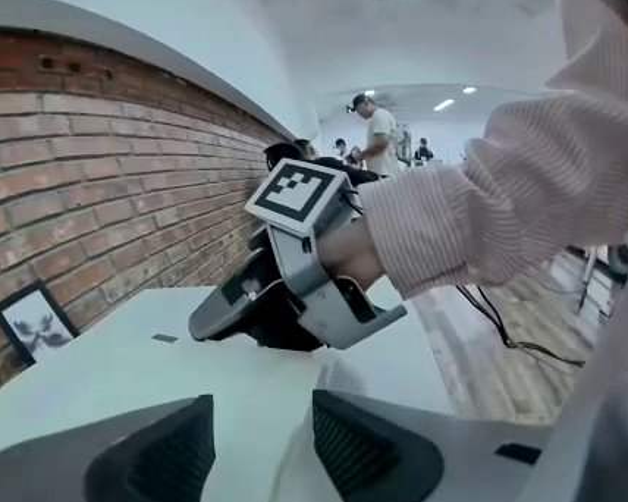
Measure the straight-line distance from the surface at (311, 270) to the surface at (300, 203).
roughly 0.054 meters
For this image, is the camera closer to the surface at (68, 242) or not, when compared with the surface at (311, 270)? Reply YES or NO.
NO
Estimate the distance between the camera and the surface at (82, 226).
roughly 0.316 meters
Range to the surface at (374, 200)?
roughly 0.169 meters
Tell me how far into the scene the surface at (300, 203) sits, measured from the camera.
roughly 0.172 meters
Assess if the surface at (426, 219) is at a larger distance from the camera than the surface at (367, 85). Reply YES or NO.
NO
